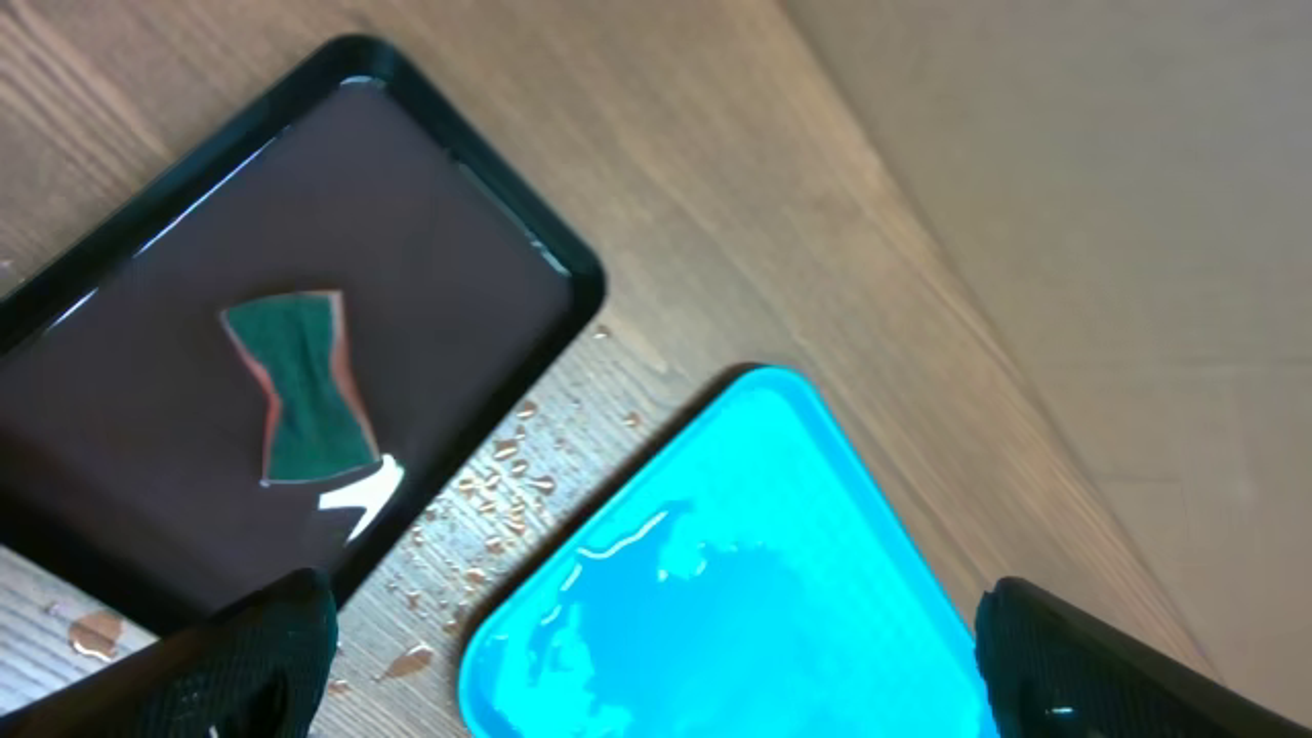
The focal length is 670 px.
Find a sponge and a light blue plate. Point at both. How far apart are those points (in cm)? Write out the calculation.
Sponge: at (283, 326), depth ≈ 31.4 cm
Light blue plate: at (734, 611), depth ≈ 45.9 cm
Difference across the image ≈ 29.7 cm
Depth difference = 45.9 - 31.4 = 14.5 cm
Distance = √(difference across the image² + depth difference²) = √(29.7² + 14.5²) = 33.1 cm
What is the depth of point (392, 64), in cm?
35.5
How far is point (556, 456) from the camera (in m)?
0.41
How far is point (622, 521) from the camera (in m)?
0.42
